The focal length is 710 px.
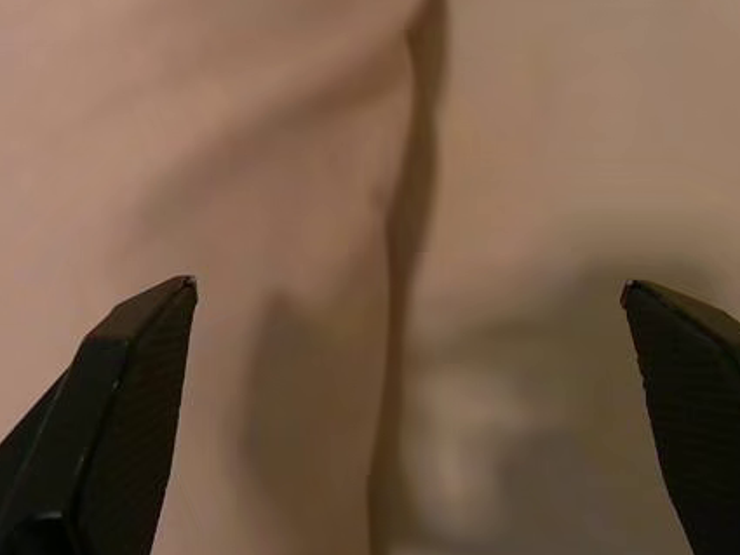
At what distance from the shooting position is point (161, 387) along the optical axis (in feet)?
0.307

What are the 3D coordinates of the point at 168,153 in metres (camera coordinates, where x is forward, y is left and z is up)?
(0.158, 0.046, 0.028)

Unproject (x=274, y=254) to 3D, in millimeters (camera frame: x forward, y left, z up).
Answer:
(168, 23, 6)

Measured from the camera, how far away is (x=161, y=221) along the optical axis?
0.516 feet

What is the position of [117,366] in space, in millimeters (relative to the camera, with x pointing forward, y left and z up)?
(82, 29, -10)

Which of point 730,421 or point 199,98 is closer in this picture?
point 730,421

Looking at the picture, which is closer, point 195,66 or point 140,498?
point 140,498

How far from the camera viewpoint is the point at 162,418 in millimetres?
94

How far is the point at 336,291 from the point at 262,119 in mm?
48

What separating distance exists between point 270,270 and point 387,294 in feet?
0.139

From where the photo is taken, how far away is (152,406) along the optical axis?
0.295 feet

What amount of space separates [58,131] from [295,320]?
7.2 centimetres

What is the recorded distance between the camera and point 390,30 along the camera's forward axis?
0.197 m

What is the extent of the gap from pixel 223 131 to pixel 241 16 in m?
0.030

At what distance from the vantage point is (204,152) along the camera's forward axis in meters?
0.160

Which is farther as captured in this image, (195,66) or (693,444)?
(195,66)

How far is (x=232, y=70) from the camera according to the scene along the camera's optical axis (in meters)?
0.164

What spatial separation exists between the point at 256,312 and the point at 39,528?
0.323 feet

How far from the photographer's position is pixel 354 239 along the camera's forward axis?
187 millimetres

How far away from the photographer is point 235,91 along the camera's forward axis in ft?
0.537
